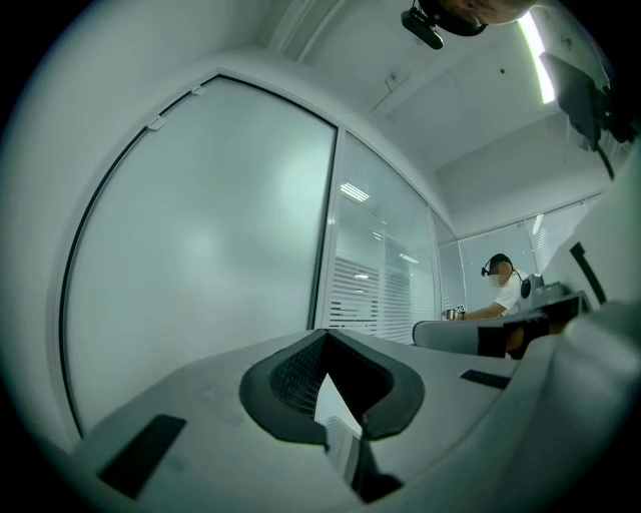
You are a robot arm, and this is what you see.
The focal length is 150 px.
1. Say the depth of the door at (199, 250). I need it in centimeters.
37.1 centimeters from the camera.
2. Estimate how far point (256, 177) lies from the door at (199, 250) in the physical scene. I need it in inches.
Straight line: 13.1 inches.
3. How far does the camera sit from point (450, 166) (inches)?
83.3 inches.
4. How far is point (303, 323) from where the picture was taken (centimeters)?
The camera is 50.3 centimeters from point (303, 323).
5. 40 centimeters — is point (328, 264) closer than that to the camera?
no
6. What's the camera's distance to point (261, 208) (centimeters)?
50.2 centimeters, roughly.
